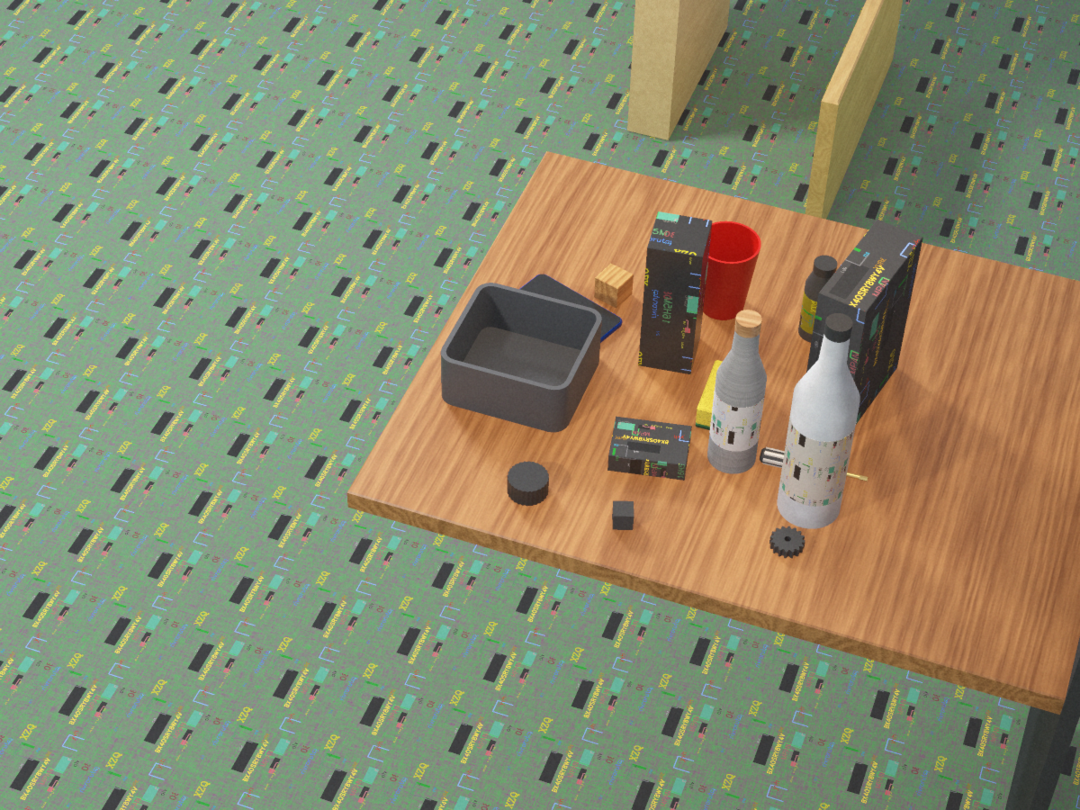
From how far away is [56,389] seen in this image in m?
3.933

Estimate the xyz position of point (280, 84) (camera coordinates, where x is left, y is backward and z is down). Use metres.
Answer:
(0.572, -4.618, -0.707)

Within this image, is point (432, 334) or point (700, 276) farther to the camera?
point (432, 334)

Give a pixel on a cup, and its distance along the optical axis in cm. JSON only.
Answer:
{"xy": [730, 268], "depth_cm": 267.7}

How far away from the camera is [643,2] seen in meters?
4.281

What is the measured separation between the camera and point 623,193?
2.938 metres

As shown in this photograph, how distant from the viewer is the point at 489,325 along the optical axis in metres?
2.731

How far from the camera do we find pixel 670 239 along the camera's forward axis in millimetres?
2561

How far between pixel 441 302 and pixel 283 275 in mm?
324

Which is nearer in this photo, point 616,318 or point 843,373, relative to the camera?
point 843,373

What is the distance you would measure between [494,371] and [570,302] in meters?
0.158

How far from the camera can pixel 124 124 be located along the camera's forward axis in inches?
177.32

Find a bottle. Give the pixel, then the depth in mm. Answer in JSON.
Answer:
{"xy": [820, 433], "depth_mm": 2387}

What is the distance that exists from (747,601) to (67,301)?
6.872 ft

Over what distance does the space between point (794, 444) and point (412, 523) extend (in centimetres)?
46.9

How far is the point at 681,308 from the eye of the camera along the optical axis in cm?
260.6

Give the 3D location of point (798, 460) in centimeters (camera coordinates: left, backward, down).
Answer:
(-30.0, -243.2, 6.4)

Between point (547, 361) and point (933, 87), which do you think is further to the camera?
point (933, 87)

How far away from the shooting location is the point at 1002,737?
134.49 inches
